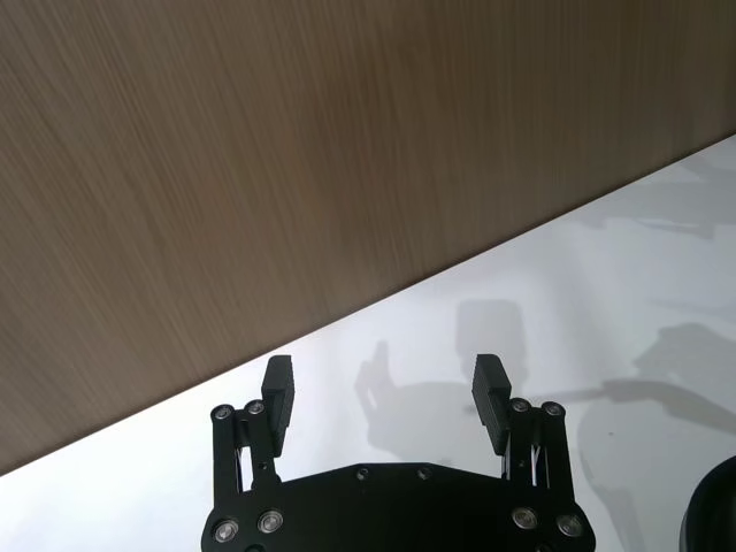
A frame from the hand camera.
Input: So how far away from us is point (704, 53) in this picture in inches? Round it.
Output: Estimated at 20 inches.
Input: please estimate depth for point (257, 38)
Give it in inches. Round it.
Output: It's roughly 12 inches from the lens.
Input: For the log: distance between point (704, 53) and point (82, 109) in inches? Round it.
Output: About 24 inches, straight-line.
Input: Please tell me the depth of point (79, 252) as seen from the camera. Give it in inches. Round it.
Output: Depth: 12 inches.
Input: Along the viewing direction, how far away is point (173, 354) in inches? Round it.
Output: Roughly 14 inches from the viewpoint.
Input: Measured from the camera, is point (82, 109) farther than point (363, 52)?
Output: No
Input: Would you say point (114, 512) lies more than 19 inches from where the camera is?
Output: No
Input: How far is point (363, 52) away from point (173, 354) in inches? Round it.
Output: I get 11 inches.
